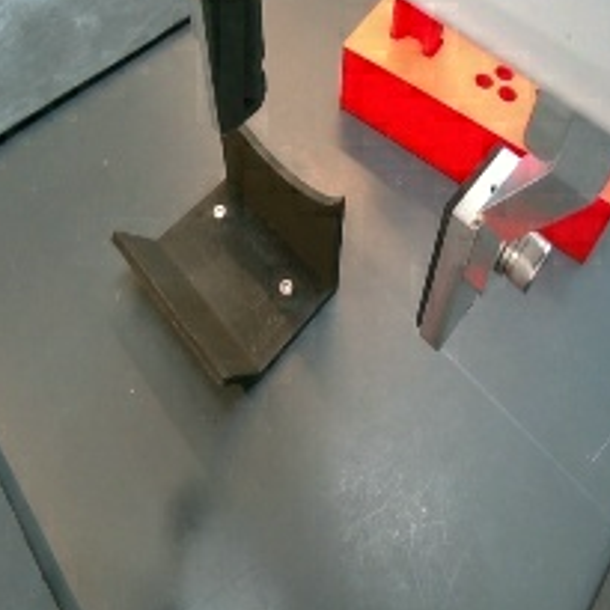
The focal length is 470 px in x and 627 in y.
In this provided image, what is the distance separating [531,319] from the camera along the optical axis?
1.100ft

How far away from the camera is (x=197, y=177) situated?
393mm

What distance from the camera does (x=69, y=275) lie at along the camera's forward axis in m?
0.35

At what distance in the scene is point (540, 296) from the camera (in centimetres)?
34.3

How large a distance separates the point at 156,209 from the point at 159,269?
0.228 ft

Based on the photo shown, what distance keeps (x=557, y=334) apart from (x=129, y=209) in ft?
1.10

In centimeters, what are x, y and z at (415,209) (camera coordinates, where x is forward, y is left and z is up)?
(37.8, -9.0, 5.9)

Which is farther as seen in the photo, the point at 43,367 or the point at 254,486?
the point at 43,367

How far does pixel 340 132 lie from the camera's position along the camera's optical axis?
0.41 m

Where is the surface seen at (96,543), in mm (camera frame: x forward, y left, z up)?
(274, 122, -105)

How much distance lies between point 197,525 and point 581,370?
266 millimetres

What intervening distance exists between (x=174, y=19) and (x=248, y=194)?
213 mm

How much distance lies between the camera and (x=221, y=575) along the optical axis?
0.27 metres

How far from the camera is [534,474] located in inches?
11.38

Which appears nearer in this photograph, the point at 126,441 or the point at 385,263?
the point at 126,441

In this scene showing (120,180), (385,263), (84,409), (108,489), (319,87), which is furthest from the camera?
(319,87)

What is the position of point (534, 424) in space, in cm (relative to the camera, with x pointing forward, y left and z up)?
(30.2, -15.0, -5.8)

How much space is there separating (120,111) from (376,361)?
0.29m

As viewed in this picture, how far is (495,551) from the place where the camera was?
0.27 m

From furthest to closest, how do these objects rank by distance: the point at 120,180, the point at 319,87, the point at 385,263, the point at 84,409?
1. the point at 319,87
2. the point at 120,180
3. the point at 385,263
4. the point at 84,409

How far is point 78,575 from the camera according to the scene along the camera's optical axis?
0.27 m

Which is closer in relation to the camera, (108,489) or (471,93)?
(108,489)

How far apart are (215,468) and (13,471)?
127 millimetres
